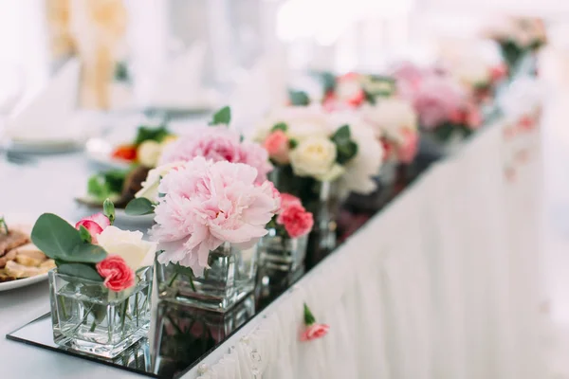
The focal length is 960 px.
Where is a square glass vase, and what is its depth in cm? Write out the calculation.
Location: (99, 314)
Opposite edges: (51, 313), (149, 315)
Size in pixels = √((149 − 51)² + (315 − 313)²) = 98 px
Real size ≈ 9.6 cm
Depth = focal length × real size ÷ size in pixels = 960 × 9.6 ÷ 98 = 94.0 cm
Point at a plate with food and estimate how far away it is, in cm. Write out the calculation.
Location: (130, 148)
Opposite edges: (87, 156), (174, 138)
Size in pixels = √((174 − 87)² + (156 − 138)²) = 89 px
Real size ≈ 14.3 cm
Depth = focal length × real size ÷ size in pixels = 960 × 14.3 ÷ 89 = 154.2 cm
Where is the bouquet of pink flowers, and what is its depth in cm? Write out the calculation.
Location: (211, 210)
Opposite edges: (152, 238), (270, 183)
Size in pixels = √((270 − 152)² + (238 − 183)²) = 130 px
Real size ≈ 13.2 cm
Depth = focal length × real size ÷ size in pixels = 960 × 13.2 ÷ 130 = 97.5 cm
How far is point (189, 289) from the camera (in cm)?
106.8
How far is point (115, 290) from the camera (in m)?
0.908
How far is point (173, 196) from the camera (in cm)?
96.9
